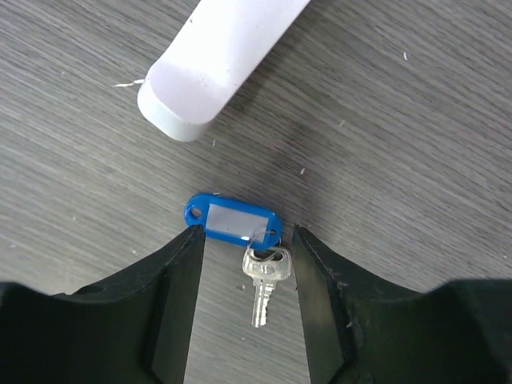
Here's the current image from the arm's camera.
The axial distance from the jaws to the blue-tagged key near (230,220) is 0.9 cm.
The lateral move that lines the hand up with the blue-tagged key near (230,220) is 0.9 cm to the left.
